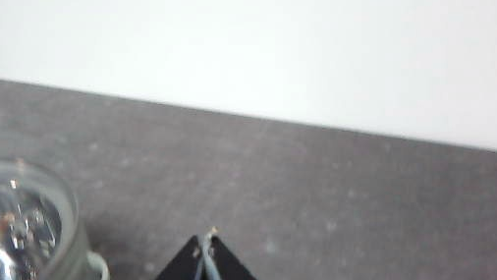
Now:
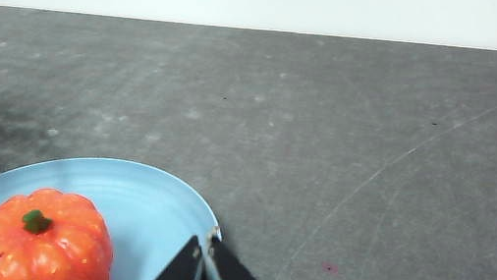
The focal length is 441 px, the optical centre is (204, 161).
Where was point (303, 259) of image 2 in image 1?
out of view
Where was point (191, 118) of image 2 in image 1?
[268, 253]
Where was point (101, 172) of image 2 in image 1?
out of view
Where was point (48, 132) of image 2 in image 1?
[146, 266]
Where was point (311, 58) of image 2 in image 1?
[378, 169]
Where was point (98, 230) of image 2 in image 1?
out of view
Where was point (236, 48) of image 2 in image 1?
[304, 153]
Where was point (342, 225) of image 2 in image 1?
out of view
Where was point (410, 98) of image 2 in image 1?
[477, 232]
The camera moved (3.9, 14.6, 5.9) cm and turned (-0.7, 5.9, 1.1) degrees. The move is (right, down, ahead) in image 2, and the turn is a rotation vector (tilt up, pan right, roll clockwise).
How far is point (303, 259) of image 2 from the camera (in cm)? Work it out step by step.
Match in image 1: out of view, so can't triangulate
Estimated depth ≈ 29.9 cm
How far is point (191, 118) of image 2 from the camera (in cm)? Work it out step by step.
Match in image 1: (268, 253)
Lens distortion: small
Without the rotation = (268, 253) rotated by (0.7, -5.9, -1.1) degrees = (224, 246)
Shift in y = 246 - 118 = 128 px
Pixels from centre = 246 - 161 = 85 px
Depth = (focal length · move down - pixels from centre · move ahead) / shift = (441 · 14.6 - 85 · 5.9) / 128 = (6438.6 - 501.5) / 128 = 5937.1 / 128 = 46.4 cm
